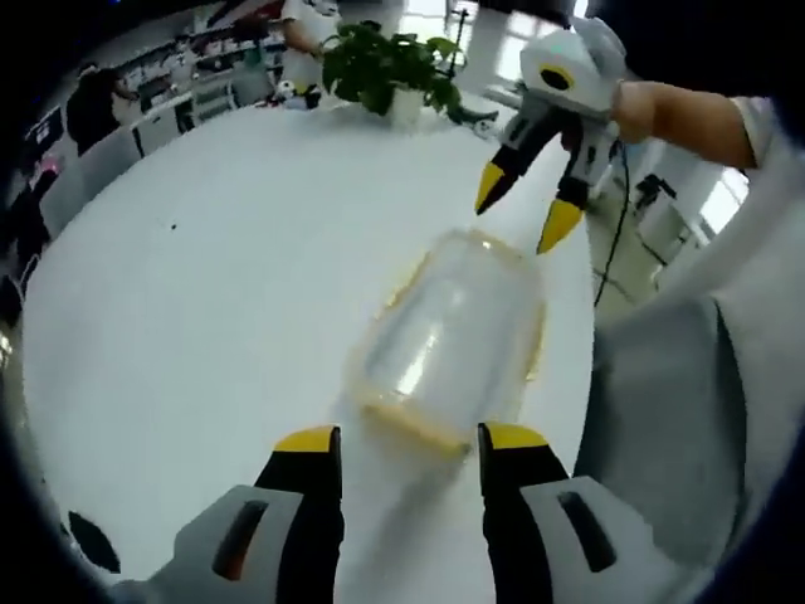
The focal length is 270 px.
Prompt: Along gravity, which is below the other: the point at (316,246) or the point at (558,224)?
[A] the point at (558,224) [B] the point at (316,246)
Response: [B]

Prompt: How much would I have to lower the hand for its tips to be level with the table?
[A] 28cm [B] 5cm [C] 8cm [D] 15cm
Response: [C]

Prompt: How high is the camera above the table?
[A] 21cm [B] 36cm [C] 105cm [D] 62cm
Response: [A]

